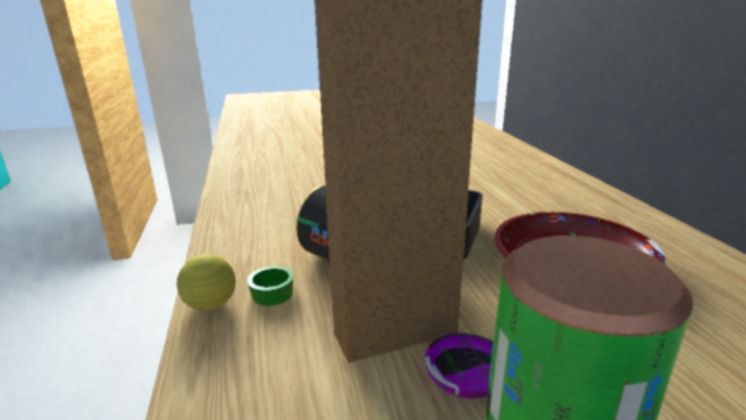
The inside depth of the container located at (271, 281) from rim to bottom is 0.5 inches.
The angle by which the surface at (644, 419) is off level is 89°.
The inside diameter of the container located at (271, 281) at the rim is 1.2 inches.
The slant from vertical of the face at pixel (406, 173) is 0°.
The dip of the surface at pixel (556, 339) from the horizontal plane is 90°.
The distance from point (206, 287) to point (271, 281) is 2.5 inches.
